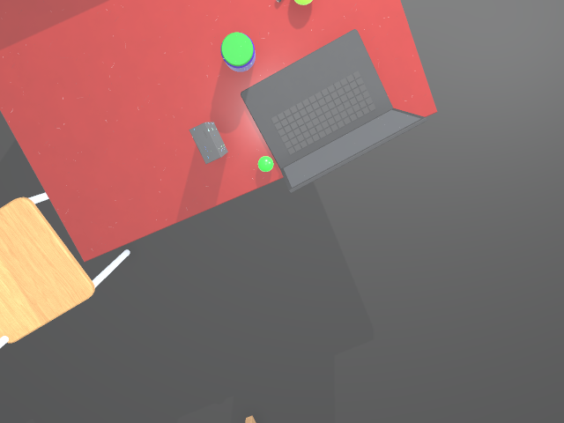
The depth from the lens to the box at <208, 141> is 100 centimetres.
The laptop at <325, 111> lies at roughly 116 centimetres from the camera.
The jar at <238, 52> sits 102 centimetres from the camera.
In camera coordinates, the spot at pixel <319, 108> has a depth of 115 centimetres.
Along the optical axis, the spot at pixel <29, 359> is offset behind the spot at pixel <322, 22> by 102 centimetres.
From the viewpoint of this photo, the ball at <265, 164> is 115 centimetres away.
